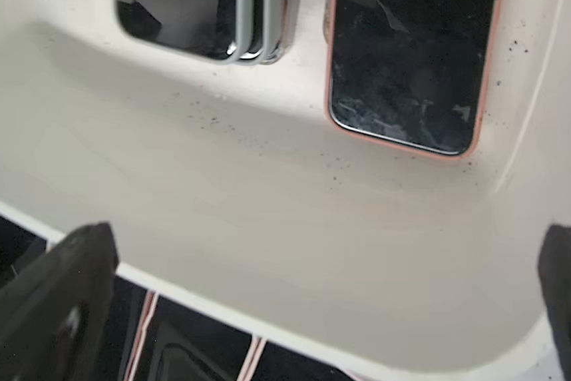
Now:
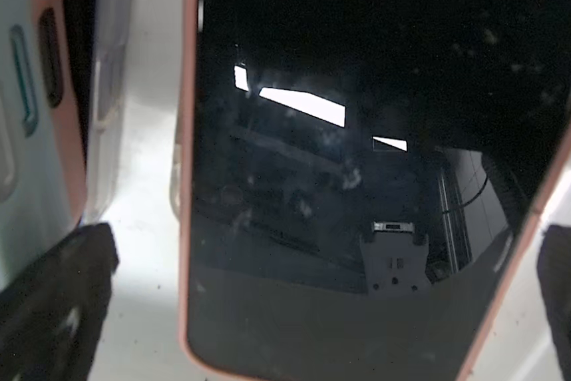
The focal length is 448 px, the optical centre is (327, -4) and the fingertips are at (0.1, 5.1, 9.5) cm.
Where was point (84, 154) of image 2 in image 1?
[284, 7]
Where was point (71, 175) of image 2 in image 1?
[281, 6]
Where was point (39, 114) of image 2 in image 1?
out of view
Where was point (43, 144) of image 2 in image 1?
out of view
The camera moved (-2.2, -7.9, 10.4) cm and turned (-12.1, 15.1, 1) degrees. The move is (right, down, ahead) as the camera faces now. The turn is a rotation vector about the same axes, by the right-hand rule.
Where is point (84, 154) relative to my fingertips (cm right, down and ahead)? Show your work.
Match in image 1: (284, 7)
Lens distortion: small
With the camera's turn undone = (284, 7) rotated by (12.1, -15.1, -1) degrees = (156, -90)
Shift in y = -90 - 154 = -244 px
Pixels from centre = -90 - (-4) = -86 px
Depth = (focal length * move down - pixels from centre * move ahead) / shift = (448 * (-7.9) - (-86) * 10.4) / (-244) = (-3539.2 - (-894.4)) / (-244) = -2644.8 / (-244) = 10.8 cm
Right of the camera ≈ -5.8 cm
Down from the camera ≈ 3.6 cm
Offset = (right, down, depth) - fingertips = (-5.8, 3.6, 10.8) - (0.1, 5.1, 9.5) = (-5.9, -1.5, 1.3) cm
Would the fingertips close on that exact spot? no
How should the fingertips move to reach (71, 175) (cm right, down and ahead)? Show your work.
Match in image 1: (281, 6)
Lens distortion: small
With the camera's turn undone = (281, 6) rotated by (12.1, -15.1, -1) degrees = (152, -91)
Shift in y = -91 - 175 = -266 px
Pixels from centre = -91 - (-4) = -87 px
Depth = (focal length * move down - pixels from centre * move ahead) / shift = (448 * (-7.9) - (-87) * 10.4) / (-266) = (-3539.2 - (-904.8)) / (-266) = -2634.4 / (-266) = 9.9 cm
Right of the camera ≈ -5.7 cm
Down from the camera ≈ 3.7 cm
Offset = (right, down, depth) - fingertips = (-5.7, 3.7, 9.9) - (0.1, 5.1, 9.5) = (-5.8, -1.4, 0.4) cm
Would the fingertips close on that exact spot? no
